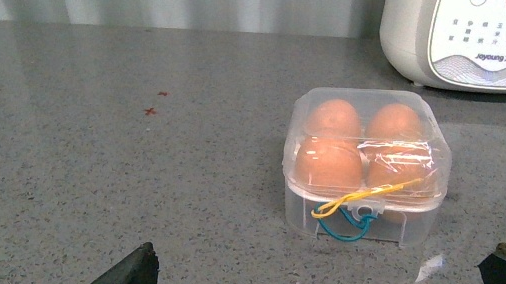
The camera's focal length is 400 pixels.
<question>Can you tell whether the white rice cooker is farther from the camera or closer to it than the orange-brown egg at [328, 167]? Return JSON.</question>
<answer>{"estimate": "farther"}</answer>
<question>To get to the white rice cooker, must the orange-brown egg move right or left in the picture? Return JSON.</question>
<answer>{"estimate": "right"}</answer>
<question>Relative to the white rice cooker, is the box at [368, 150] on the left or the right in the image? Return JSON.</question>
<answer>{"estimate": "left"}</answer>
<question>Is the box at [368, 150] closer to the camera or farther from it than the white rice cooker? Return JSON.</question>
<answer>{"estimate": "closer"}</answer>
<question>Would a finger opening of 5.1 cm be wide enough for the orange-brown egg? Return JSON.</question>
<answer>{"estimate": true}</answer>
